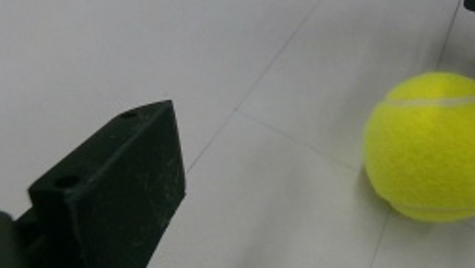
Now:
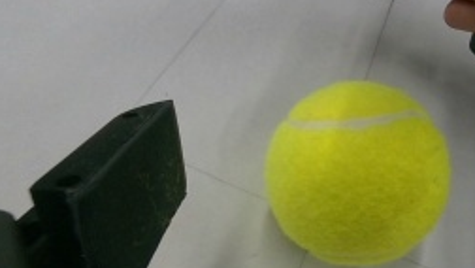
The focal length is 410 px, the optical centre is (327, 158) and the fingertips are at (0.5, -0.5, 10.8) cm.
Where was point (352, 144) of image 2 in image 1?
[444, 116]
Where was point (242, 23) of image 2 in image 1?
[329, 29]
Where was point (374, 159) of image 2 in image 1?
[461, 128]
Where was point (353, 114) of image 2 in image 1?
[444, 94]
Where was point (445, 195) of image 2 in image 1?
out of view
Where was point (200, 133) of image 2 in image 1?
[301, 114]
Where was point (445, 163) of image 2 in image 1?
out of view
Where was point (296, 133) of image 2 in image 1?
[395, 109]
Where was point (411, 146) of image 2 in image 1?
out of view
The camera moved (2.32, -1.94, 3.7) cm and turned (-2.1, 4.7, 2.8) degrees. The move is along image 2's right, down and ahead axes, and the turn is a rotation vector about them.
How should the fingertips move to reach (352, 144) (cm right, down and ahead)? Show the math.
In image 1: (444, 116)
Lens distortion: small
Without the rotation = (444, 116) rotated by (2.1, -4.7, -2.8) degrees = (406, 97)
Disparity in x = 406 − 352 = 54 px
Pixels from centre = 406 − 327 = 79 px
Depth = (focal length × move right − pixels from centre × move ahead) / disparity = (410 × 2.32 − 79 × 3.7) / 54 = (951.2 − 292.3) / 54 = 658.9 / 54 = 12.2 cm
Right of the camera = (x − centre x) × depth / focal length = (352 − 327) × 12.2 / 410 = 0.7 cm
Down from the camera = (y − centre y) × depth / focal length = (144 − 158) × 12.2 / 410 = -0.4 cm
From the fingertips = (right, down, depth) − fingertips = (0.7, -0.4, 12.2) − (0.5, -0.5, 10.8) = (0.2, 0.1, 1.4) cm
Would the fingertips close on that exact spot? maybe
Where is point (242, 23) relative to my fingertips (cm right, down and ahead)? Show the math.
In image 1: (329, 29)
Lens distortion: small
Without the rotation = (329, 29) rotated by (2.1, -4.7, -2.8) degrees = (288, 13)
Disparity in x = 288 − 242 = 46 px
Pixels from centre = 288 − 327 = -39 px
Depth = (focal length × move right − pixels from centre × move ahead) / disparity = (410 × 2.32 − (-39) × 3.7) / 46 = (951.2 − (-144.3)) / 46 = 1095.5 / 46 = 23.8 cm
Right of the camera = (x − centre x) × depth / focal length = (242 − 327) × 23.8 / 410 = -4.9 cm
Down from the camera = (y − centre y) × depth / focal length = (23 − 158) × 23.8 / 410 = -7.8 cm
From the fingertips = (right, down, depth) − fingertips = (-4.9, -7.8, 23.8) − (0.5, -0.5, 10.8) = (-5.4, -7.3, 13.0) cm
Would the fingertips close on that exact spot? no
